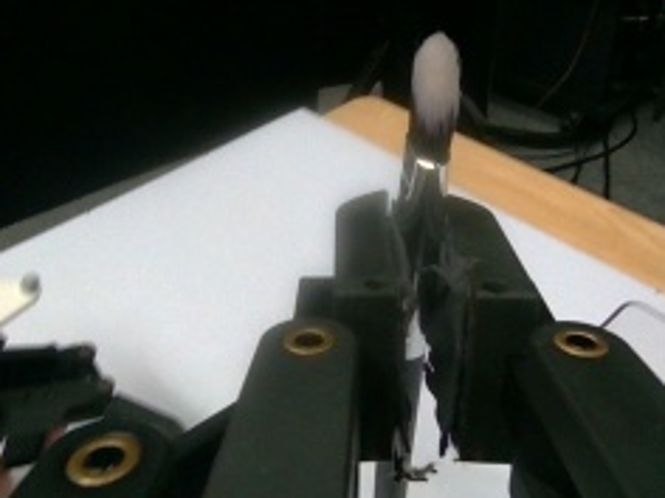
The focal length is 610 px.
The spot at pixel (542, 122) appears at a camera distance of 1760 mm.
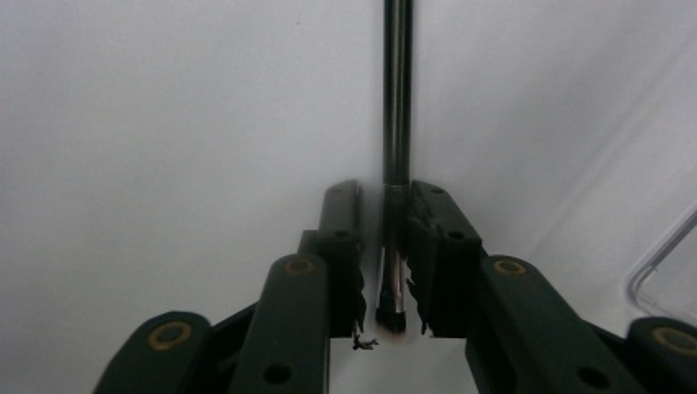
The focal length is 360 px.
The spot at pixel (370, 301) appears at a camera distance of 115 mm.
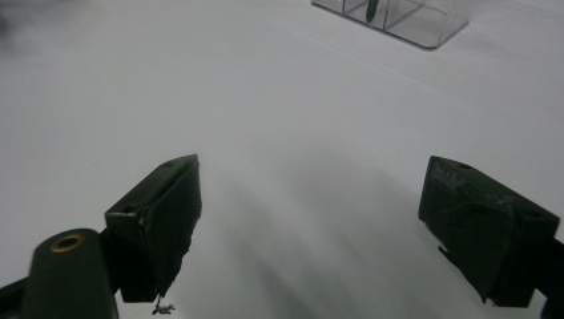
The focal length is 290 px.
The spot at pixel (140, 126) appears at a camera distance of 189 mm.
